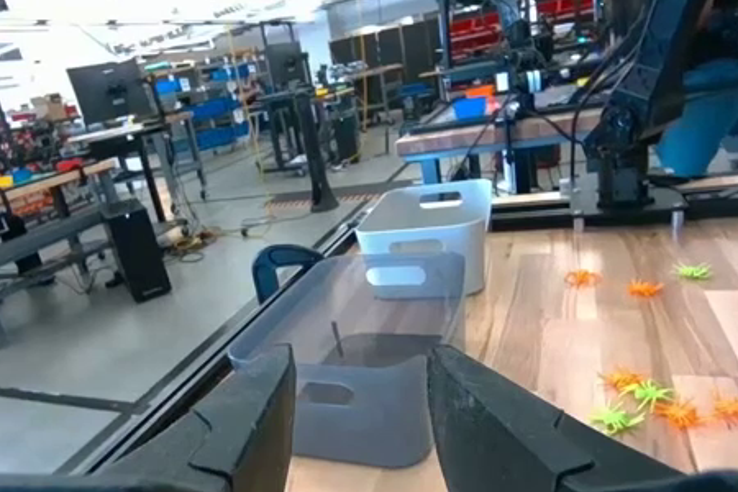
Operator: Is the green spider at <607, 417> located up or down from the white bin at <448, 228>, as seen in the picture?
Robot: down
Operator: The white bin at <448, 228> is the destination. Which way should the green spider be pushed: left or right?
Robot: left
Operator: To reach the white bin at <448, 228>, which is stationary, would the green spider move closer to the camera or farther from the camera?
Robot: farther
